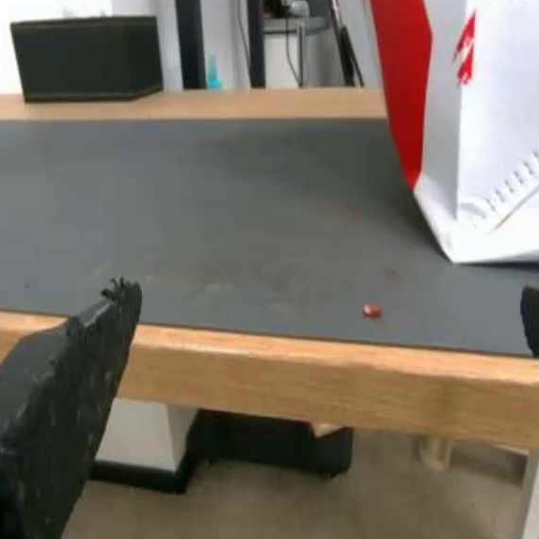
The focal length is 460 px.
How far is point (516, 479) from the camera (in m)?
1.164
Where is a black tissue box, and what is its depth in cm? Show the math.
Location: (72, 59)
Edge pixels: (17, 63), (159, 55)
Size in pixels = sqrt((159 - 17)**2 + (63 - 55)**2) = 142 px
Actual size ~ 22.8 cm
Distance = focal length * actual size / size in pixels = 460 * 22.8 / 142 = 73.9 cm
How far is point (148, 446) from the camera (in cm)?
115.8
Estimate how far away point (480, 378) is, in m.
0.193
